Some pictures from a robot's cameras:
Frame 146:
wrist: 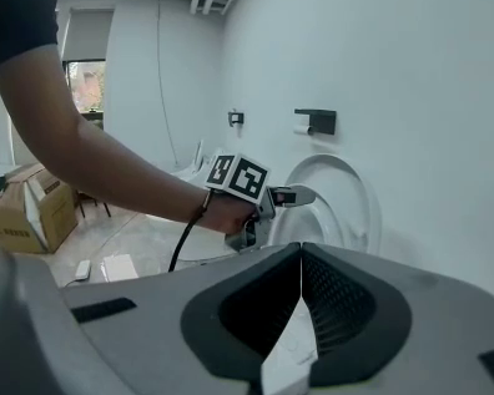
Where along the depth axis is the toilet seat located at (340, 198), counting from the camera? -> About 0.47 m.
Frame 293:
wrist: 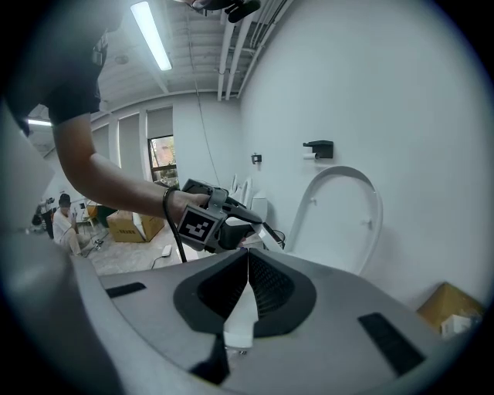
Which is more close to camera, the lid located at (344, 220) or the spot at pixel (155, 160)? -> The lid located at (344, 220).
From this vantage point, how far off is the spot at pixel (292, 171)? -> About 1.02 m.
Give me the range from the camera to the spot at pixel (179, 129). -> About 2.35 m.
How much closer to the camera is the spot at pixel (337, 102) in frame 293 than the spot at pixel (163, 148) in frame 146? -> 2.19 m.
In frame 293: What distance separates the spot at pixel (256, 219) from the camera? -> About 0.27 m.
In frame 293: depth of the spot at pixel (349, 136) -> About 0.47 m.
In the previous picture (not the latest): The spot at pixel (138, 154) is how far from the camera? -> About 2.59 m.
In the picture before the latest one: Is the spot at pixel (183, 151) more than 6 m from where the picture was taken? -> No.
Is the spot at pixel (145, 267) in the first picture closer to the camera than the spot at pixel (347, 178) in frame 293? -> No.
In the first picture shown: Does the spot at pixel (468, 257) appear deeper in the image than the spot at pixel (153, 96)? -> No.
